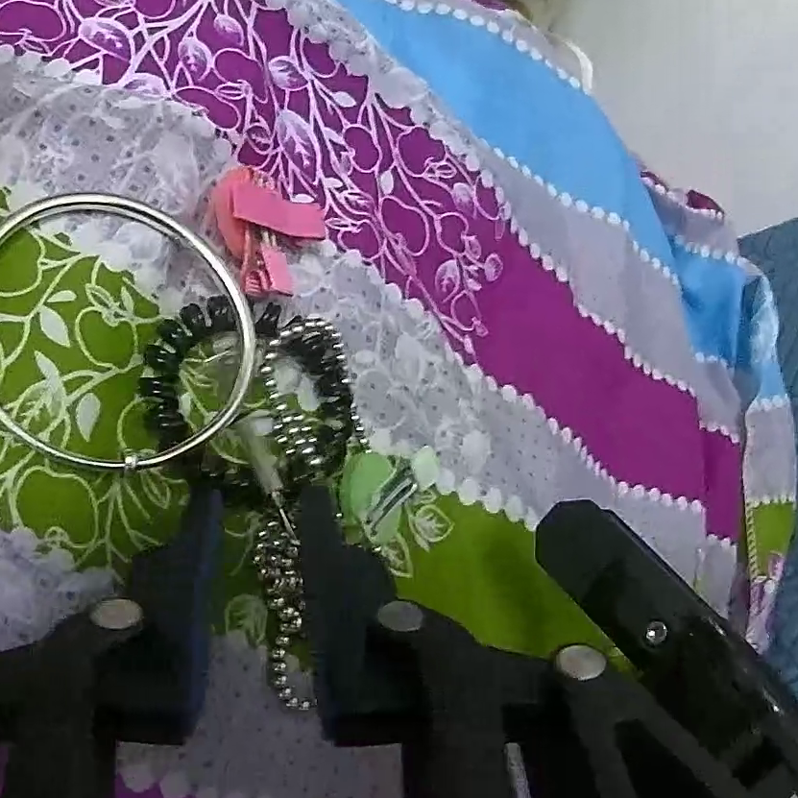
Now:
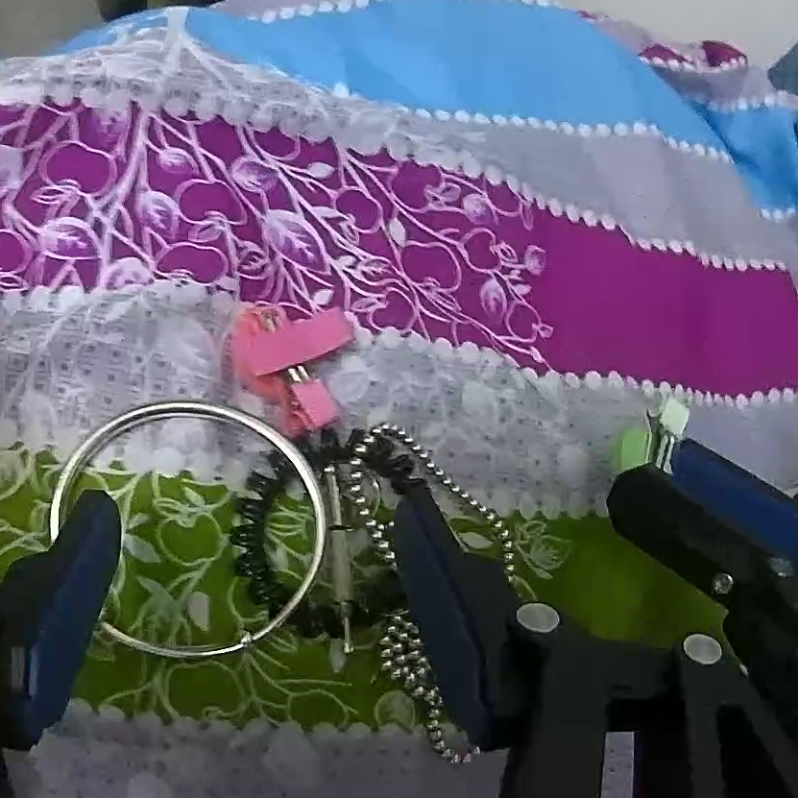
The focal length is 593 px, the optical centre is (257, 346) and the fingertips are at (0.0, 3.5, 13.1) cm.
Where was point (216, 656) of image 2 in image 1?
[87, 469]
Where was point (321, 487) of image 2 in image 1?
[251, 351]
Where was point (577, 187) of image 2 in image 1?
[546, 234]
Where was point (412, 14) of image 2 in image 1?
[463, 37]
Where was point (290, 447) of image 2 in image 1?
[241, 298]
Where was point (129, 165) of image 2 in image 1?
[187, 10]
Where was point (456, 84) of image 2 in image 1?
[477, 105]
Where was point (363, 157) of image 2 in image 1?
[386, 106]
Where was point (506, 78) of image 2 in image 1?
[522, 123]
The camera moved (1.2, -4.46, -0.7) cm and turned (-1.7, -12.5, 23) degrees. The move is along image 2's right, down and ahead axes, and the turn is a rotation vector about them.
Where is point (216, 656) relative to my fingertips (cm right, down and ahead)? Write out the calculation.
Match in image 1: (87, 469)
Lens distortion: too large to triangulate
Estimated depth ≈ 12.7 cm
Right of the camera ≈ -1.0 cm
Down from the camera ≈ 7.4 cm
From the fingertips = (right, down, depth) - fingertips = (-1.0, 7.4, 12.7) - (0.0, 3.5, 13.1) = (-1.0, 3.9, -0.4) cm
Is that point where the fingertips would close? no
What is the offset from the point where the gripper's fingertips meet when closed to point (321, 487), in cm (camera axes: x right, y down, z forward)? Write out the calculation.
Match in image 1: (251, 351)
Lens distortion: small
Without the rotation = (251, 351) rotated by (1.7, 12.5, -23) degrees = (378, 310)
Parallax in y = 310 - 487 = -177 px
Pixels from centre = 310 - 346 = -36 px
Depth = (focal length · move down - pixels from centre · move ahead) / parallax = (593 · (-4.46) - (-36) · (-0.7)) / (-177) = (-2644.78 - 25.2) / (-177) = -2669.98 / (-177) = 15.1 cm
Right of the camera = (x - centre x) · depth / focal length = (321 - 257) · 15.1 / 593 = 1.6 cm
Down from the camera = (y - centre y) · depth / focal length = (487 - 346) · 15.1 / 593 = 3.6 cm
From the fingertips = (right, down, depth) - fingertips = (1.6, 3.6, 15.1) - (0.0, 3.5, 13.1) = (1.6, 0.1, 2.0) cm
Is that point where the fingertips would close? no
